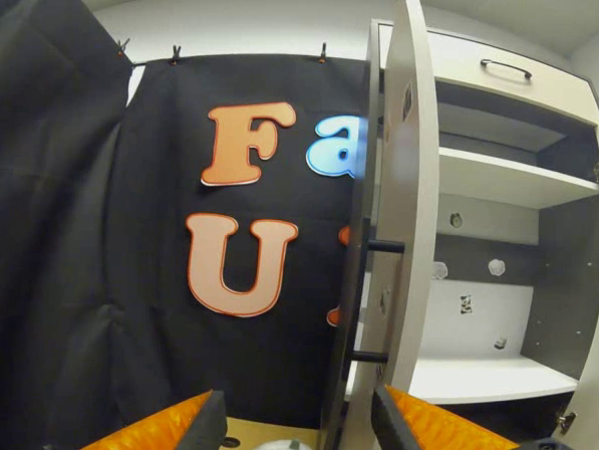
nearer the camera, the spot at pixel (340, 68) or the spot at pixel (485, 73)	the spot at pixel (485, 73)
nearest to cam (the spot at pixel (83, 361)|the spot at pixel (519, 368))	the spot at pixel (519, 368)
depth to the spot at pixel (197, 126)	111cm
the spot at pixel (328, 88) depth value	110cm
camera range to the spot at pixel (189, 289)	100cm
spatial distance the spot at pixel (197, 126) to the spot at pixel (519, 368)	133cm
